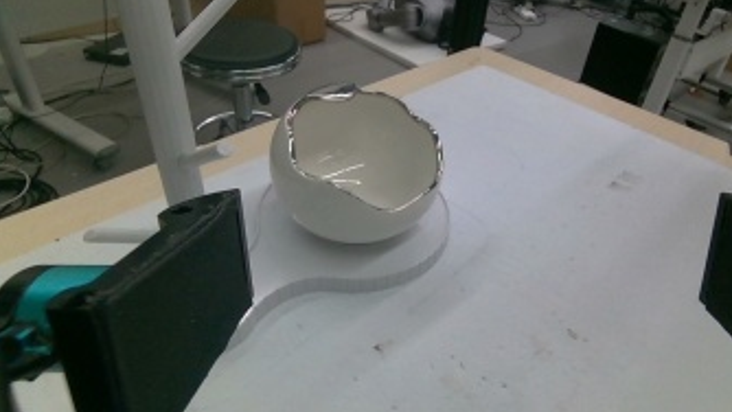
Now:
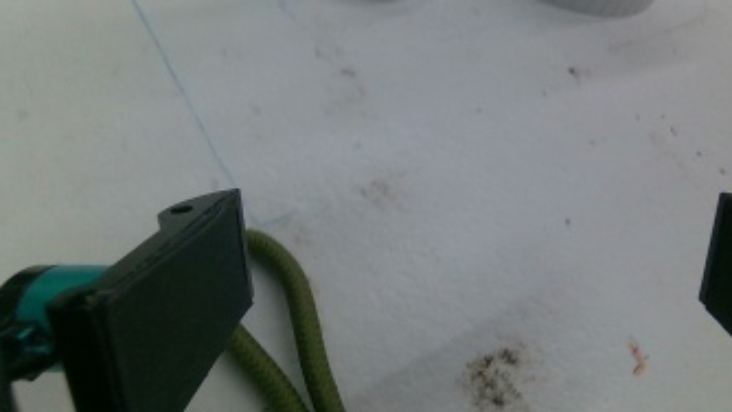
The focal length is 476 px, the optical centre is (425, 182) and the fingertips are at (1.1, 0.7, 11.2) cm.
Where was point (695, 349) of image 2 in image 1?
out of view
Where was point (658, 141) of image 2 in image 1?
[449, 381]
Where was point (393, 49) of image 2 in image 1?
[235, 391]
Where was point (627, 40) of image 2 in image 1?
[423, 297]
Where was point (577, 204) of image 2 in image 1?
out of view
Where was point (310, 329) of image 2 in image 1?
out of view
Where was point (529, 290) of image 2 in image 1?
out of view
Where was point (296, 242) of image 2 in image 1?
out of view
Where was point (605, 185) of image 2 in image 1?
out of view
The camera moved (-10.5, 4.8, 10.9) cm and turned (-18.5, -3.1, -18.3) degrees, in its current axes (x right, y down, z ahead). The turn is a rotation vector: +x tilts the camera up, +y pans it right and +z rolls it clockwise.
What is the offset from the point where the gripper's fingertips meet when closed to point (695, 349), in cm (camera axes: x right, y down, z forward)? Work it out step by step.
In image 1: out of view, so can't triangulate
Depth: about 17.2 cm
Right of the camera: about 9.9 cm
Down from the camera: about 6.1 cm
Offset = (right, down, depth) - fingertips = (9.9, 6.1, 17.2) - (1.1, 0.7, 11.2) = (8.8, 5.4, 6.0) cm
Between the fingers? no
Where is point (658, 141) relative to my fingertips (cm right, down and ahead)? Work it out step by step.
In image 1: (449, 381)
Lens distortion: small
Corrected for the turn = (449, 381) rotated by (18.5, 3.1, 18.3) degrees = (436, 221)
Parallax in x = 436 - 658 = -222 px
Pixels from centre = 436 - 425 = 11 px
Depth = (focal length * move right - pixels from centre * move ahead) / parallax = (476 * (-10.5) - 11 * 10.9) / (-222) = (-4998 - 119.9) / (-222) = -5117.9 / (-222) = 23.1 cm
Right of the camera = (x - centre x) * depth / focal length = (658 - 425) * 23.1 / 476 = 11.3 cm
Down from the camera = (y - centre y) * depth / focal length = (141 - 182) * 23.1 / 476 = -2.0 cm
Offset = (right, down, depth) - fingertips = (11.3, -2.0, 23.1) - (1.1, 0.7, 11.2) = (10.2, -2.7, 11.9) cm
Between the fingers? no
